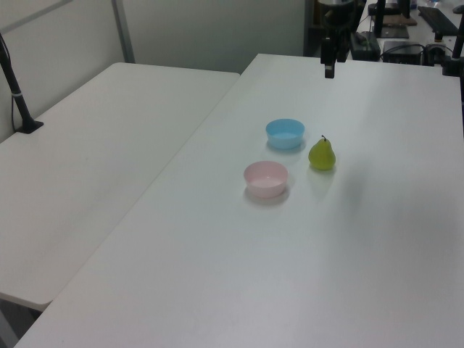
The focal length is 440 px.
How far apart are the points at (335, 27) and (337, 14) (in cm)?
3.1
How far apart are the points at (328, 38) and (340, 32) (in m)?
0.046
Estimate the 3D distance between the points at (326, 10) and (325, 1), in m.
0.022
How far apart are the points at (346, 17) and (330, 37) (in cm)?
5.4
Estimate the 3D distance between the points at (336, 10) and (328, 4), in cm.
2.4
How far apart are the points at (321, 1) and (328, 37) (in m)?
0.079
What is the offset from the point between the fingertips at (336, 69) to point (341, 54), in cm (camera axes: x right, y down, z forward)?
1.7, -4.2, 1.7
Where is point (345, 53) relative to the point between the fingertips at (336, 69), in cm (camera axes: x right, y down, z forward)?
2.6, -4.4, 0.9
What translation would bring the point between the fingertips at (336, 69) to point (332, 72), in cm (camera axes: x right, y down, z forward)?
-1.9, 1.8, -4.6
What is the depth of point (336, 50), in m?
1.018
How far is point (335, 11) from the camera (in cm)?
97.0
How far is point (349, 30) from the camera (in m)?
1.078
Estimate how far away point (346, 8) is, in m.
0.967
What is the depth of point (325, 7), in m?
0.987
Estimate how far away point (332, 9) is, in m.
0.986
